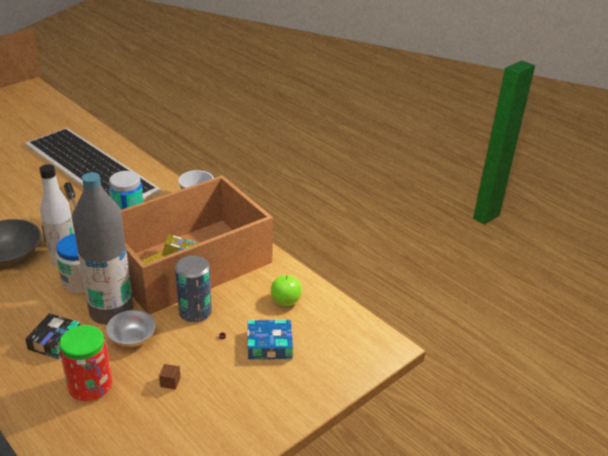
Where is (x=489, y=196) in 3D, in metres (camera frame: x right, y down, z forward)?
(0.681, -0.117, 2.720)

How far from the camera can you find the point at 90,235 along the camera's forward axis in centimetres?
128.0

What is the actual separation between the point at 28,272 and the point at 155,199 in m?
0.310

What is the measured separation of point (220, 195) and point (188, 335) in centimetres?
38.9

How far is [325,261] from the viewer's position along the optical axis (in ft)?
8.446

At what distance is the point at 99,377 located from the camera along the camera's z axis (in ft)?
4.024

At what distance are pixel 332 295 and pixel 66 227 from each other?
0.569m

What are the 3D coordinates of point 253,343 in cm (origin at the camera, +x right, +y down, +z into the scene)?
(-9.4, 21.3, 134.1)

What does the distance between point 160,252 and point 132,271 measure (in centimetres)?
17.6

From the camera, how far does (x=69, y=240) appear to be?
1.454 m

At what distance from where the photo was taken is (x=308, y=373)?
1.327 meters

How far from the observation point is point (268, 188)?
2946 mm

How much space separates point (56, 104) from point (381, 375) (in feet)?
4.508

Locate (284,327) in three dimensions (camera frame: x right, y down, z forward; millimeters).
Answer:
(-37, 188, 1379)

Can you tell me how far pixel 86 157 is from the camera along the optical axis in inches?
74.24

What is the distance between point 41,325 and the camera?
4.446ft

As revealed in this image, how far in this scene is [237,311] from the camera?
4.773 ft

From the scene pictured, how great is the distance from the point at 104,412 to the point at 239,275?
428mm
